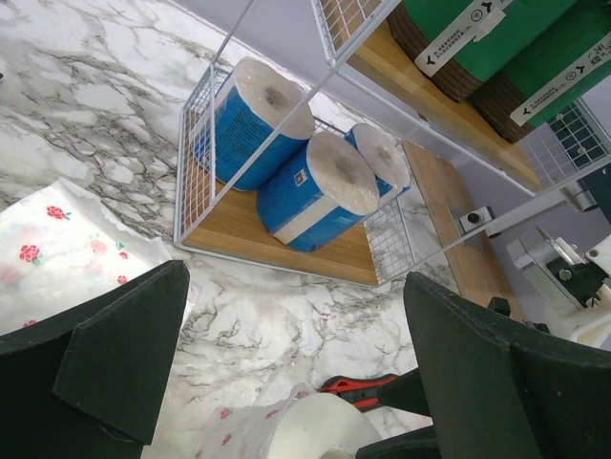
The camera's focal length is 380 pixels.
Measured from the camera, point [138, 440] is 4.2 inches away.
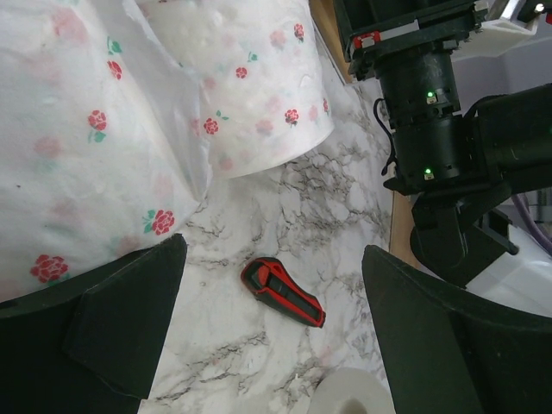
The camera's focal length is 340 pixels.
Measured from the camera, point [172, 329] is 9.6 inches away.
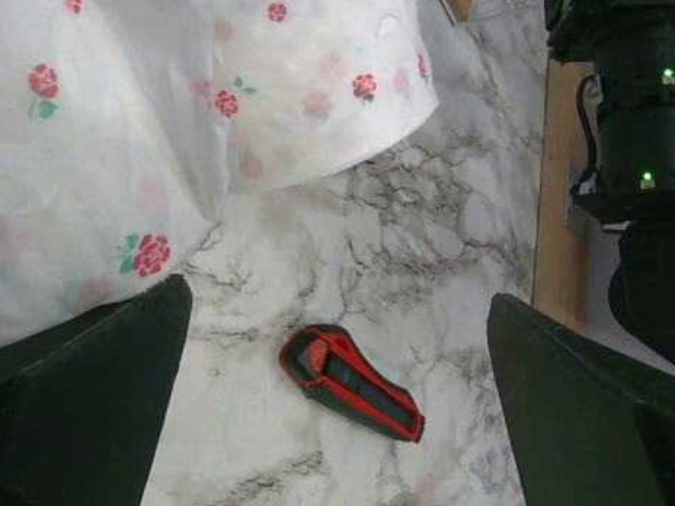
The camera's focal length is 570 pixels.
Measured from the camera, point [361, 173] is 14.6 inches away.
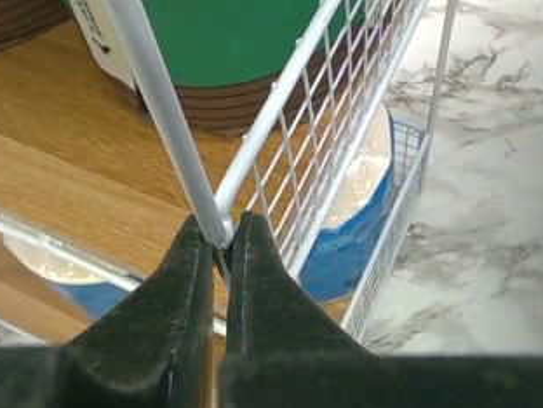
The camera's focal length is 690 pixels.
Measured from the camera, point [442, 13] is 21.7 inches away.
